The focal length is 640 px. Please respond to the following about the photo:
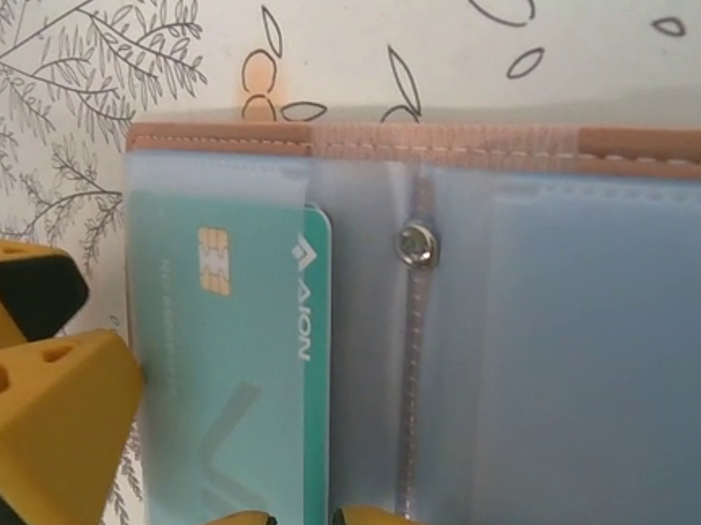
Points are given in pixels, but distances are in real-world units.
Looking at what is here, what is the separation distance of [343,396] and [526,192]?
0.150 ft

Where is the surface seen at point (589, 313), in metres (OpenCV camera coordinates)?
(0.027, 0.006, 0.074)

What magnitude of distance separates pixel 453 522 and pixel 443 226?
0.140 feet

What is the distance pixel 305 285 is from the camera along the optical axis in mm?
103

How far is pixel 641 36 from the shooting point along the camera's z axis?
7.2 cm

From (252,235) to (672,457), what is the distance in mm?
72

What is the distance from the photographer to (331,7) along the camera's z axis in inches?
3.95

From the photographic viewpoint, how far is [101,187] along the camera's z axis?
0.518 feet

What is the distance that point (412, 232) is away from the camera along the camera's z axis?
0.089m

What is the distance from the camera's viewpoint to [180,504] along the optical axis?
142 mm

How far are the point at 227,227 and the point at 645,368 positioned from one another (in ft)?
0.241

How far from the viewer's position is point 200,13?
12.2 cm

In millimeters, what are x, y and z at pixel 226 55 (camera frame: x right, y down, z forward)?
(-23, -38, 119)

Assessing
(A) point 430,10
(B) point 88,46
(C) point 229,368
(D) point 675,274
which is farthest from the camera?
(B) point 88,46

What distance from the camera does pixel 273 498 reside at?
116 mm

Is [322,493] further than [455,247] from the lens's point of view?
Yes

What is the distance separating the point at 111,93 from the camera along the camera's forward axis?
149mm

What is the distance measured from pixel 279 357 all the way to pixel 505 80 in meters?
0.056

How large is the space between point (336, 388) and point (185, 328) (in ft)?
0.134

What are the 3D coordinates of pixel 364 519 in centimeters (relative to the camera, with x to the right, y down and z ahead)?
(0.2, 3.4, 8.4)

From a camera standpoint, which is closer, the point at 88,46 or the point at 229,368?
the point at 229,368

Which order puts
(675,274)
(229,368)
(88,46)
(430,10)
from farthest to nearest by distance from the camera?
(88,46), (229,368), (430,10), (675,274)

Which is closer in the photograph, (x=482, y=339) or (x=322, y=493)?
(x=482, y=339)
